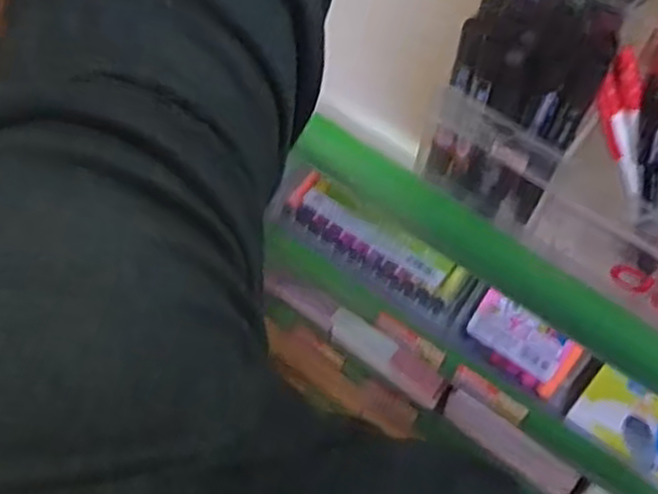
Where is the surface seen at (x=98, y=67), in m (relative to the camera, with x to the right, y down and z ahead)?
(-0.068, -0.053, 0.223)

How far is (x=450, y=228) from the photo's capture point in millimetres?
534

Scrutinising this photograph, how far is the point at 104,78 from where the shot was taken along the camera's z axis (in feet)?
0.728

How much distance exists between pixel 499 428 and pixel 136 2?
2.169 feet

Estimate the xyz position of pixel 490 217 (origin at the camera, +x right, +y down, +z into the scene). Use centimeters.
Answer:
(10.3, -1.9, 47.6)

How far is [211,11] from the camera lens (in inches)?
9.09

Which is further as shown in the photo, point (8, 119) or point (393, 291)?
point (393, 291)

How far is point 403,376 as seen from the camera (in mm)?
799

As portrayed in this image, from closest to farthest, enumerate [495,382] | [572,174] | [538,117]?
1. [538,117]
2. [572,174]
3. [495,382]

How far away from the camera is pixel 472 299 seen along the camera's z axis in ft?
2.111

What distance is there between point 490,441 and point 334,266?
26.8cm

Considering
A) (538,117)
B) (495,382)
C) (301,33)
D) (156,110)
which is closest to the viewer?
(156,110)

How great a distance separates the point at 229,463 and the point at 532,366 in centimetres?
45.1

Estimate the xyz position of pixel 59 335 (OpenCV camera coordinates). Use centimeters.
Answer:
(-6.9, 2.3, 19.3)

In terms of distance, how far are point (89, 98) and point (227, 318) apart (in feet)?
0.249

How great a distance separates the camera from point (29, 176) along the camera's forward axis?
206 millimetres

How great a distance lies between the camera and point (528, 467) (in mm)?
783

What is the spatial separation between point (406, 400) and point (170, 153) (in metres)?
0.675

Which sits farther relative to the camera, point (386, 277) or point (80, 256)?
point (386, 277)

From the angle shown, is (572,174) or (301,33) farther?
(572,174)

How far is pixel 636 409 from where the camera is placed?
603 mm

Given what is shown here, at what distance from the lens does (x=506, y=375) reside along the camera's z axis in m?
0.642
